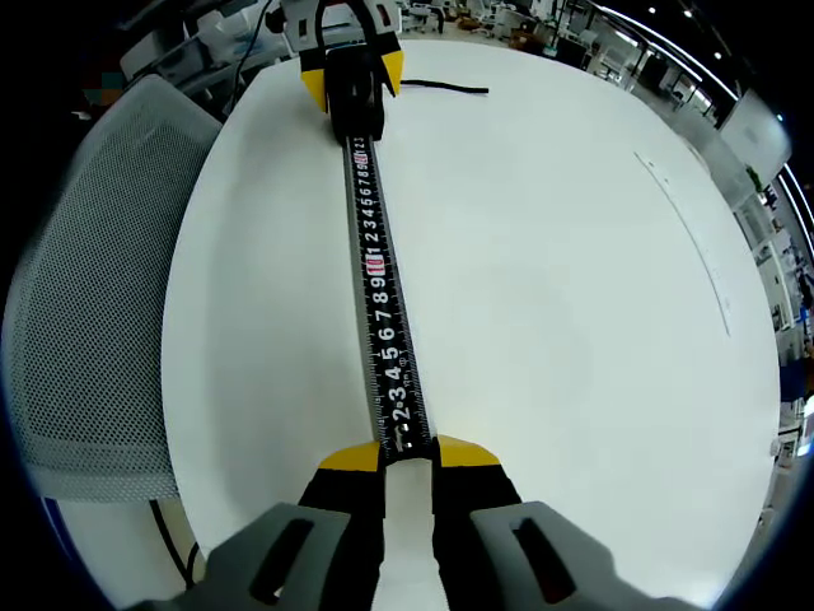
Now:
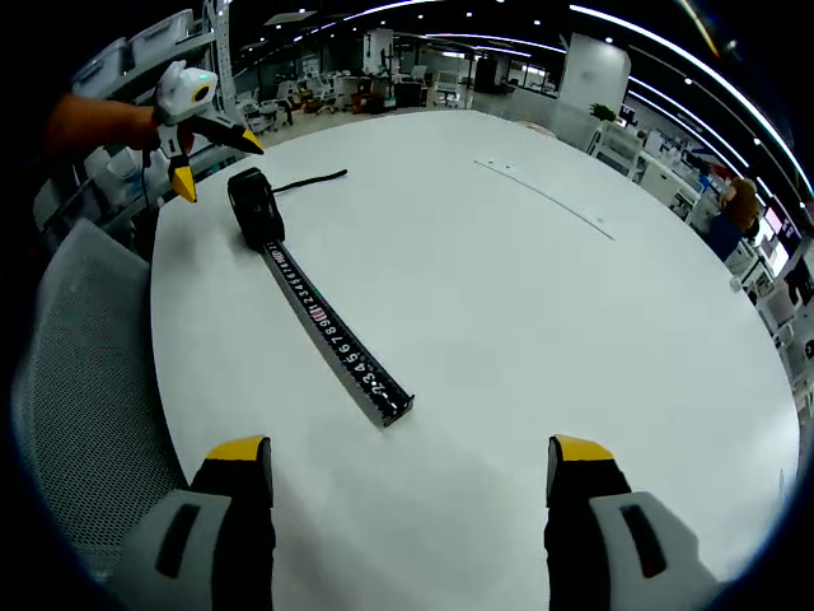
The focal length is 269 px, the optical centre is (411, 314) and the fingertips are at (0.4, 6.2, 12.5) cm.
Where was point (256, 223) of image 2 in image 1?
[348, 108]
